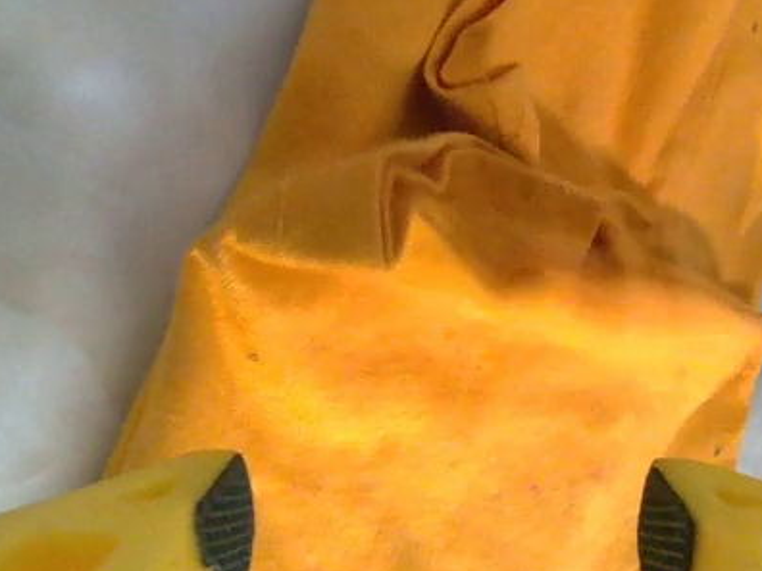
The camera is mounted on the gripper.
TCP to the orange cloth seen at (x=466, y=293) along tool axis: 5 centimeters.
